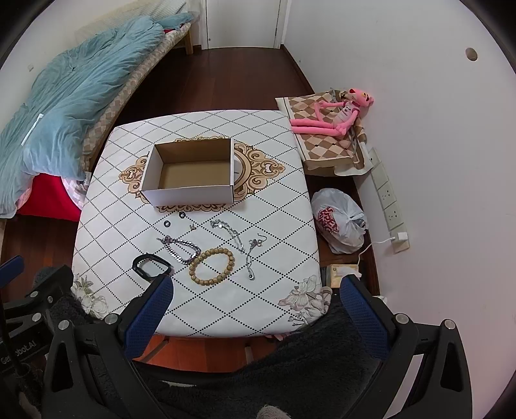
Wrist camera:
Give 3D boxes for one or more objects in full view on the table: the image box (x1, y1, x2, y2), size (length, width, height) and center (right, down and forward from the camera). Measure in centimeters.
white cardboard box: [140, 138, 234, 207], [18.8, 13.8, 7.0], [-14.3, -7.9, 39.1] cm

